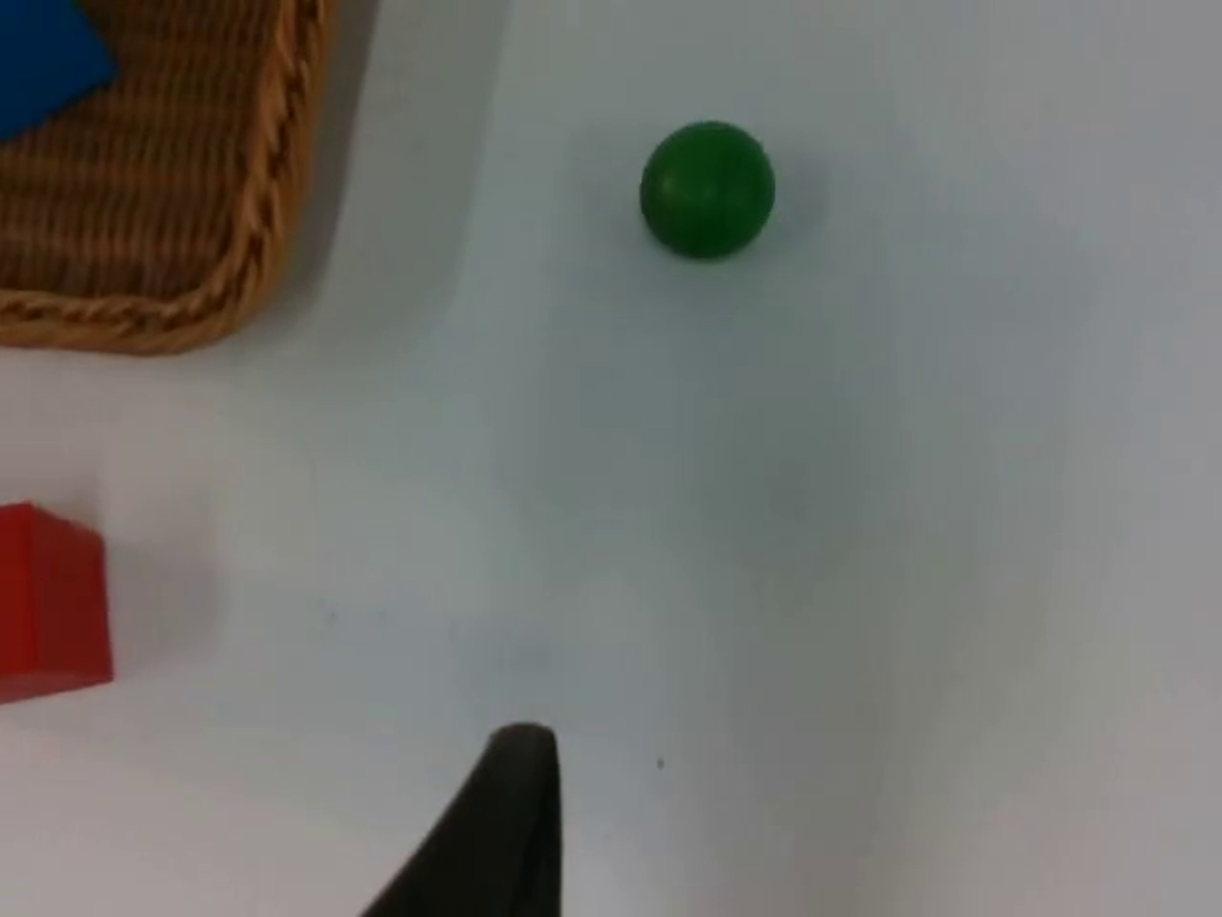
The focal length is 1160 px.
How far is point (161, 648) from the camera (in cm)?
37.0
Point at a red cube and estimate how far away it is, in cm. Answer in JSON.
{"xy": [48, 597], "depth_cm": 33.5}
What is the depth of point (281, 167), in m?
0.35
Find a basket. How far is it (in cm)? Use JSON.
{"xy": [155, 230], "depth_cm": 39.2}
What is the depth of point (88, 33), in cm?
38.3
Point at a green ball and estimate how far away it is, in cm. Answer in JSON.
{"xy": [707, 190], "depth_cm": 37.0}
